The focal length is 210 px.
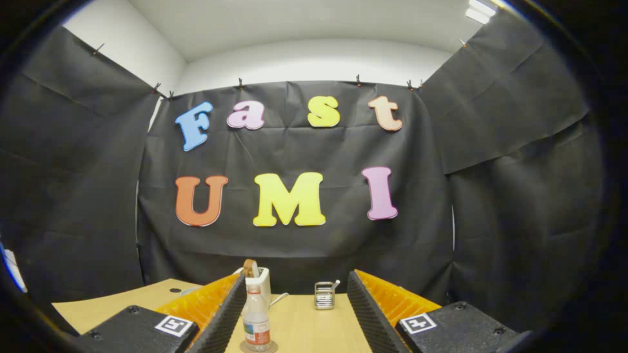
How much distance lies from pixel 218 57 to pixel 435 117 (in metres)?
2.777

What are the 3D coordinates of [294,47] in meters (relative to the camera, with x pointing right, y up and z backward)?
(-0.181, 1.807, -2.098)

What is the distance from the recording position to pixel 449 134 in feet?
3.380

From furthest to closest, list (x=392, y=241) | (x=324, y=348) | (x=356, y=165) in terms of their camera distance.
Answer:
(x=356, y=165), (x=392, y=241), (x=324, y=348)

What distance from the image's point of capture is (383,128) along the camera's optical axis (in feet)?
3.867

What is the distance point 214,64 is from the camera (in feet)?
7.256

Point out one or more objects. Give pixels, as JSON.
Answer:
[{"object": "white cup", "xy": [262, 283]}, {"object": "round coaster", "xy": [269, 352]}]

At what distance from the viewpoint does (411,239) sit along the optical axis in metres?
0.939

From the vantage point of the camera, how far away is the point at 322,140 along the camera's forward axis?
115.5 centimetres

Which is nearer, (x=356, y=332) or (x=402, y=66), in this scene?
(x=356, y=332)

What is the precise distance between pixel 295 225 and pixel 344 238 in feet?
0.792

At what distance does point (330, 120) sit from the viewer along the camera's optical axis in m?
1.212

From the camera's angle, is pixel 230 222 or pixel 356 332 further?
pixel 230 222

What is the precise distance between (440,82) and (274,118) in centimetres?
111.6

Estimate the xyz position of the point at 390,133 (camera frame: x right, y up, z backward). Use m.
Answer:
(0.452, 0.298, -1.170)

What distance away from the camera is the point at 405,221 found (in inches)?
38.34

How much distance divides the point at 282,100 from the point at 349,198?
824 millimetres

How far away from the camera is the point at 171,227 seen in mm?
971
